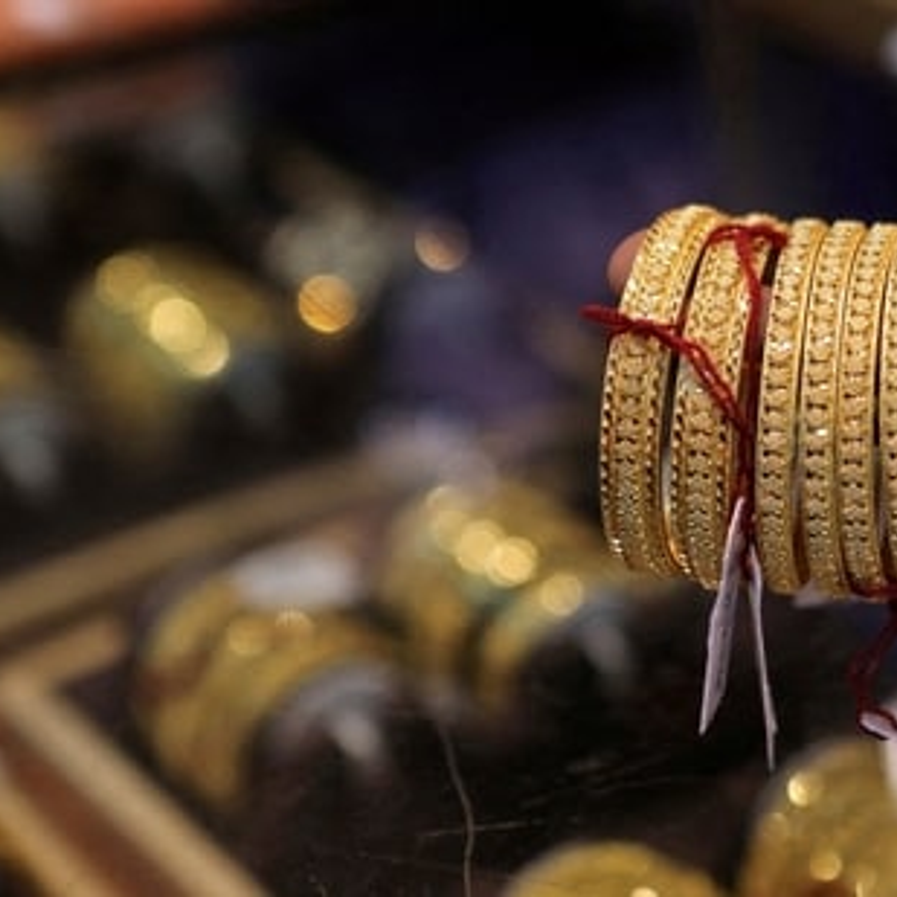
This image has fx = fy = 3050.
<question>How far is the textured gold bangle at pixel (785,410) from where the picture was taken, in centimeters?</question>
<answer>51.2 cm</answer>
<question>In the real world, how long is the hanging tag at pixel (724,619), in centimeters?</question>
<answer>4.2 cm</answer>
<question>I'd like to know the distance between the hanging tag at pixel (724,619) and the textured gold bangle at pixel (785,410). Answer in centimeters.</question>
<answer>4.6 cm</answer>
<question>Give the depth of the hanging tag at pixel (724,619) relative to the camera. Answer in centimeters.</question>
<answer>53.7 cm</answer>
